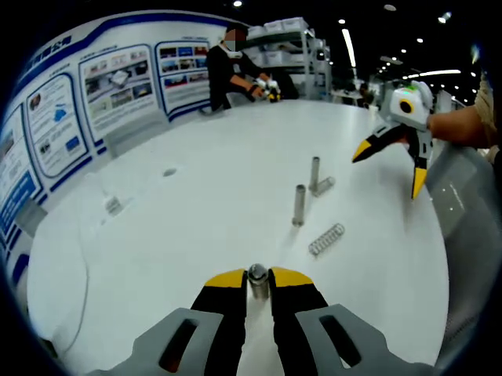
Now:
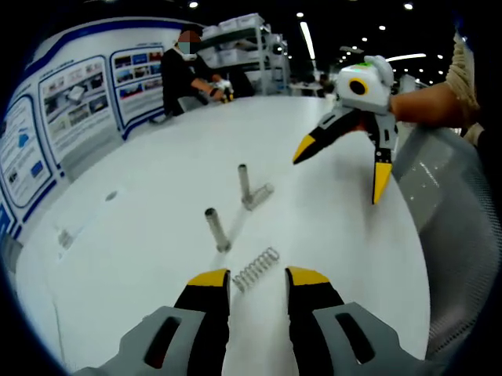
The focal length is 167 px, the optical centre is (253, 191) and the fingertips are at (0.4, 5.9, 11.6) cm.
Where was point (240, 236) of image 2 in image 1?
[310, 216]
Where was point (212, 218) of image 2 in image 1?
[302, 192]
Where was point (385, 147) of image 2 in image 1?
[423, 157]
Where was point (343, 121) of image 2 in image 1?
[391, 132]
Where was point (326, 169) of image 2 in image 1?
[373, 172]
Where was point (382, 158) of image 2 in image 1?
[420, 165]
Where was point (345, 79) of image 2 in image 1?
[396, 99]
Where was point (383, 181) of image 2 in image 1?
[419, 183]
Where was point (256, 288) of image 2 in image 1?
[325, 256]
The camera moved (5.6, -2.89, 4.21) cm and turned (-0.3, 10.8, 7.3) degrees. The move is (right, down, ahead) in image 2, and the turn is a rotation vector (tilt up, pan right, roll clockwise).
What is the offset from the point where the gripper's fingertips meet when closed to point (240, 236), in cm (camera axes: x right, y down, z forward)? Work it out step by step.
Match in image 1: (310, 216)
Lens distortion: too large to triangulate
Depth by eye ≈ 19.2 cm
Right of the camera ≈ -1.6 cm
Down from the camera ≈ 5.3 cm
Offset = (right, down, depth) - fingertips = (-1.6, 5.3, 19.2) - (0.4, 5.9, 11.6) = (-2.0, -0.6, 7.6) cm
Is that point where the fingertips would close? no
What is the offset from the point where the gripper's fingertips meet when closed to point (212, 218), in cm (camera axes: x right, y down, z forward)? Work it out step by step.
Match in image 1: (302, 192)
Lens distortion: small
Corrected for the turn = (302, 192) rotated by (0.3, -10.8, -7.3) degrees = (269, 187)
Shift in x = 269 - 212 = 57 px
Pixels from centre = 269 - 253 = 16 px
Depth = (focal length × move right - pixels from centre × move ahead) / shift = (167 × 5.6 - 16 × 4.21) / 57 = (935.2 - 67.36) / 57 = 867.84 / 57 = 15.2 cm
Right of the camera = (x - centre x) × depth / focal length = (212 - 253) × 15.2 / 167 = -3.7 cm
Down from the camera = (y - centre y) × depth / focal length = (218 - 191) × 15.2 / 167 = 2.5 cm
Offset = (right, down, depth) - fingertips = (-3.7, 2.5, 15.2) - (0.4, 5.9, 11.6) = (-4.1, -3.4, 3.6) cm
Is that point where the fingertips would close? no
